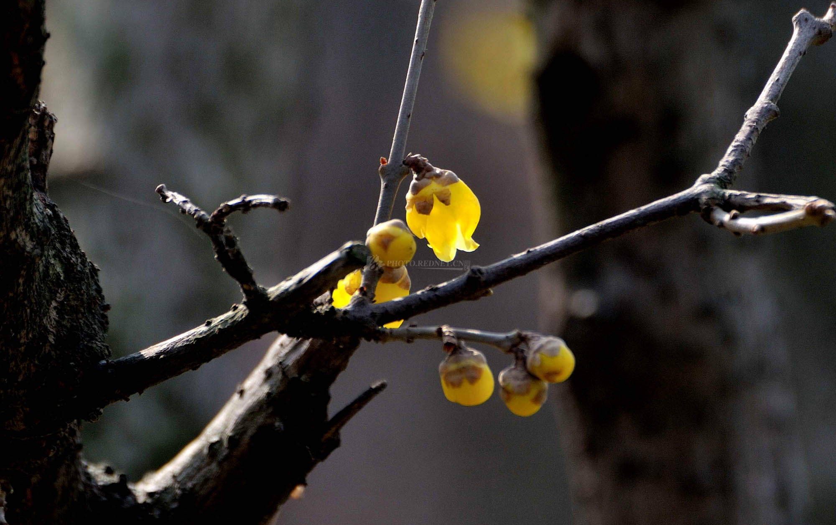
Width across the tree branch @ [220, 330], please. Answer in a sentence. The real width of the tree branch @ [220, 330] is roughly 0.6 centimetres.
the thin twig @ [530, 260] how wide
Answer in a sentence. The thin twig @ [530, 260] is approximately 0.4 centimetres in width.
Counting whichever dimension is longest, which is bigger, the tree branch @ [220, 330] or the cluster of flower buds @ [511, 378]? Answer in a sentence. When sizing up the tree branch @ [220, 330] and the cluster of flower buds @ [511, 378], the larger one is the tree branch.
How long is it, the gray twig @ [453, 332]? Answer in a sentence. The object referred to as the gray twig @ [453, 332] is roughly 2.8 centimetres long.
